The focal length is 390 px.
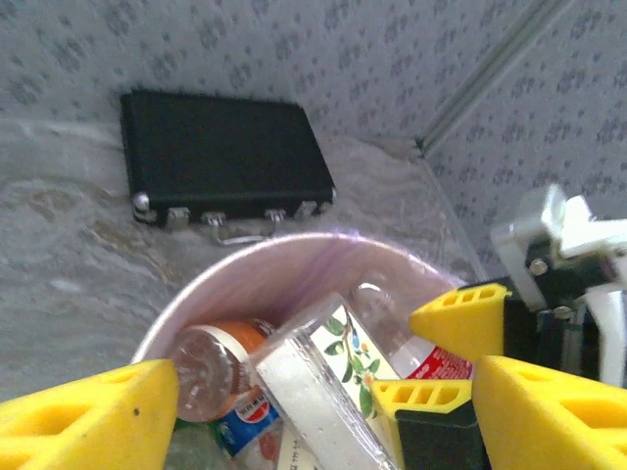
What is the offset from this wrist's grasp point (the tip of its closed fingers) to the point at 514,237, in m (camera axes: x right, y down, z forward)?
(0.074, -0.034, 0.054)

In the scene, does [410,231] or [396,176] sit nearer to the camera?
[410,231]

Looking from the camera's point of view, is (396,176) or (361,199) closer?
(361,199)

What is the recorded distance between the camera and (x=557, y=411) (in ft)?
0.208

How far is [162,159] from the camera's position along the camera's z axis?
0.512 metres

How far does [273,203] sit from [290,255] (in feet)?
1.045

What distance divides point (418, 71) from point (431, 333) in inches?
24.58

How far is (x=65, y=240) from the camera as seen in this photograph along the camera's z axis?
0.473 meters

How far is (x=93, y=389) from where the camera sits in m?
0.074

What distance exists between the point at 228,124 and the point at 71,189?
236 mm

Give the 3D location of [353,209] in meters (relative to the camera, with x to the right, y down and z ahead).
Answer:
(0.063, -0.048, 0.702)

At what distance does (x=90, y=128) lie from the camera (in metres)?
0.566

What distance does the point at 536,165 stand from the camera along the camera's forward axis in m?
0.723

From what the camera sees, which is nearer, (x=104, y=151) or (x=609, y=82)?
(x=104, y=151)

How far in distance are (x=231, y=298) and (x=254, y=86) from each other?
0.481 meters

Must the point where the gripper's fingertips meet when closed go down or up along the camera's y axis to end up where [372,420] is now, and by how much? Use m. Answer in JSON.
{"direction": "down", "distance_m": 0.063}

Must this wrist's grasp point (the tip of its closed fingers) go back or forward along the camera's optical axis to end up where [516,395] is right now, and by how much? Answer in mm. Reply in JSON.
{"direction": "back", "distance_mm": 20}

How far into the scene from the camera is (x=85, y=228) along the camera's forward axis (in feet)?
1.609

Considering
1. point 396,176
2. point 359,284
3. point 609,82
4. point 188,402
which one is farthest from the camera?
point 396,176

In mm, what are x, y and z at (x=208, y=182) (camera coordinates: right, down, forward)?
(-150, -72, 525)

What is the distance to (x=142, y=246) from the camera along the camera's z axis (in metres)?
0.509

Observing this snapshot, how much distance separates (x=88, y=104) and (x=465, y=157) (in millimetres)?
733

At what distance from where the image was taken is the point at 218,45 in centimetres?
55.2

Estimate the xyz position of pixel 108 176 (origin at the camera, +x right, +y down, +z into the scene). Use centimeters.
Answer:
(-29.7, -8.3, 53.9)

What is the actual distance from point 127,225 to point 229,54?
29.1 cm

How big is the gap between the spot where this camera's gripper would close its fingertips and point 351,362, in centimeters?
12.2

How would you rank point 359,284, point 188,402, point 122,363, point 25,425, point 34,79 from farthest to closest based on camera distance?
1. point 34,79
2. point 122,363
3. point 359,284
4. point 188,402
5. point 25,425
